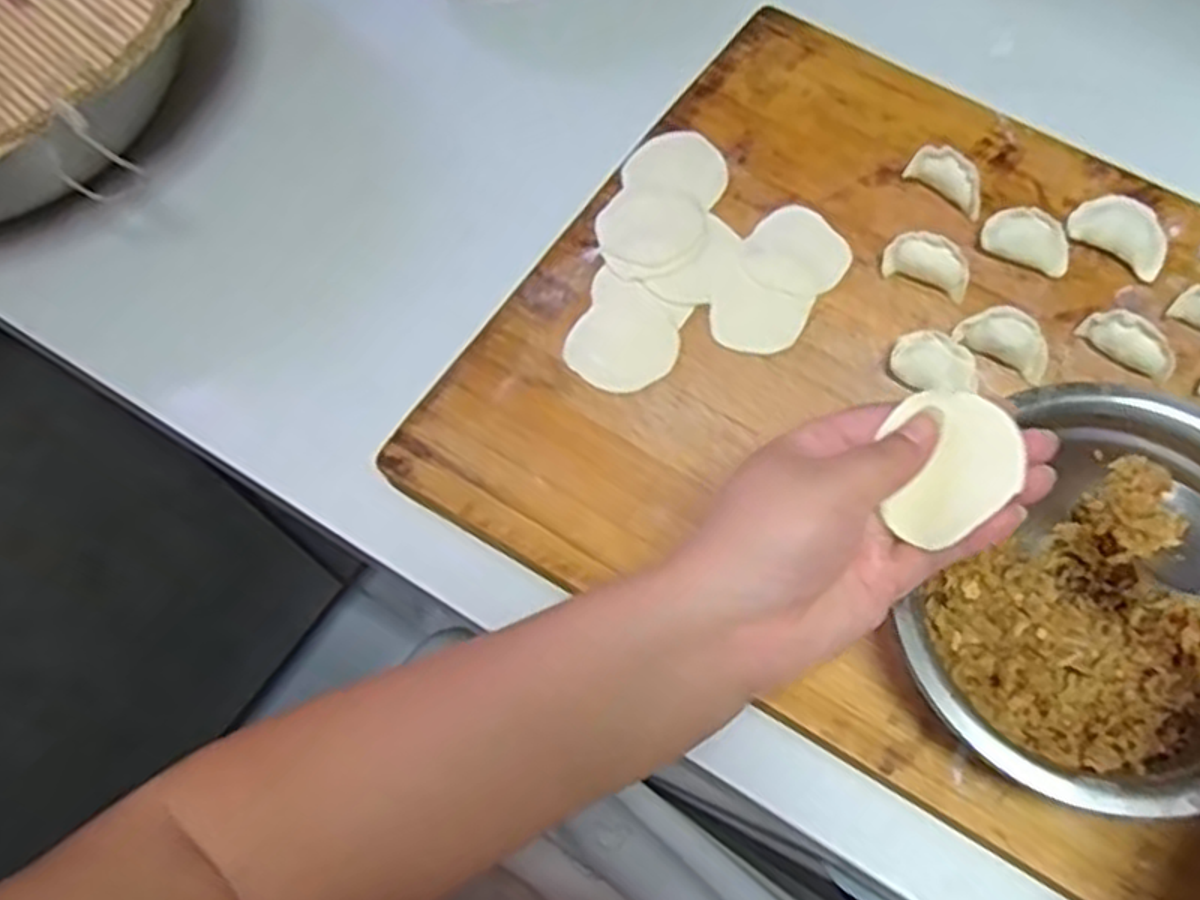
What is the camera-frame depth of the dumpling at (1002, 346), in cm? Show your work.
Opposite edges: (955, 325), (1045, 376)
Physical size across the view ≈ 5.1 cm
Size in the image = √((1045 - 955)² + (376 - 325)²) = 103 px
Focal length ≈ 980 px
Distance = focal length × physical size / size in the image = 980 × 5.1 / 103 = 48.5 cm
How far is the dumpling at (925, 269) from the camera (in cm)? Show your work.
Opposite edges: (884, 248), (969, 279)
Physical size across the view ≈ 4.6 cm
Size in the image = √((969 - 884)² + (279 - 248)²) = 90 px
Distance = focal length × physical size / size in the image = 980 × 4.6 / 90 = 50.1 cm
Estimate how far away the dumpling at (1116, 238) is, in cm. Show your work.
Opposite edges: (1070, 213), (1163, 267)
Physical size across the view ≈ 5.5 cm
Size in the image = √((1163 - 1070)² + (267 - 213)²) = 108 px
Distance = focal length × physical size / size in the image = 980 × 5.5 / 108 = 49.9 cm
